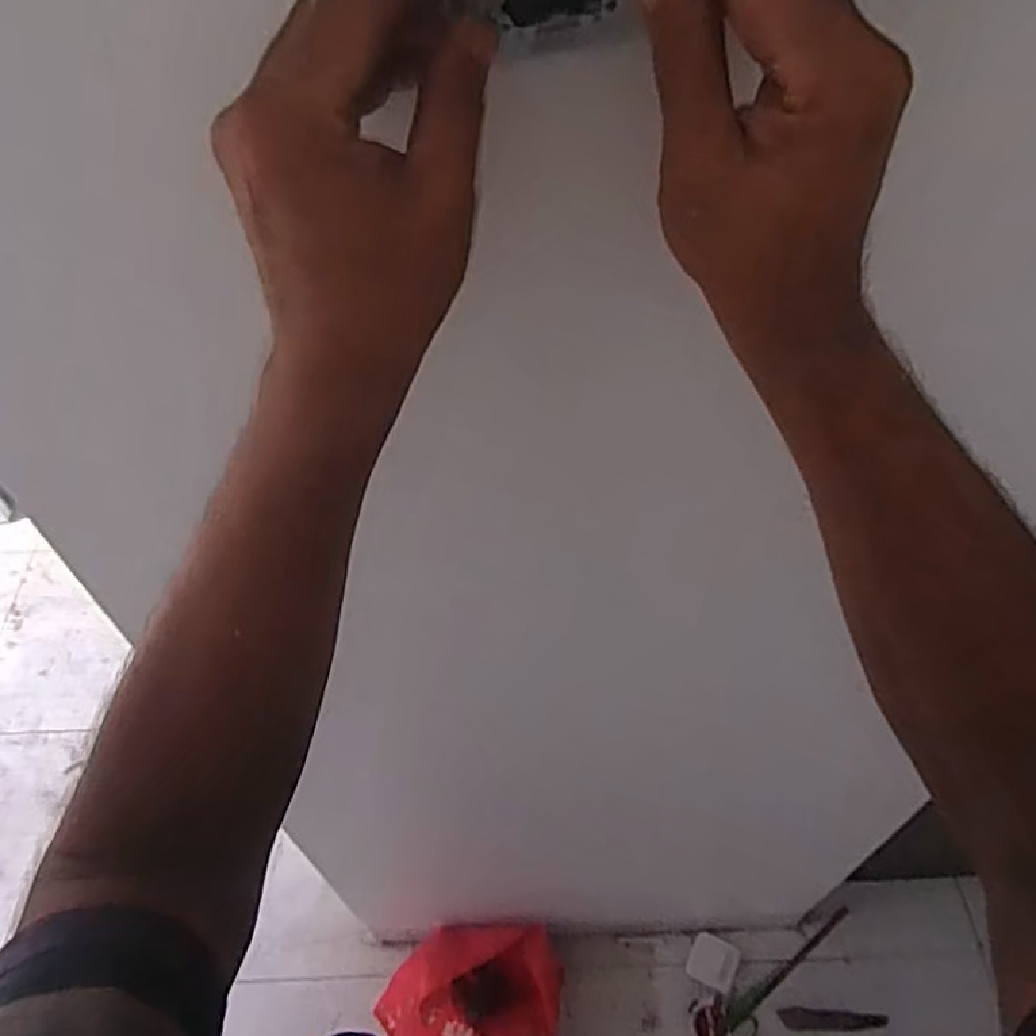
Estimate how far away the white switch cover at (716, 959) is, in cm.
137.2
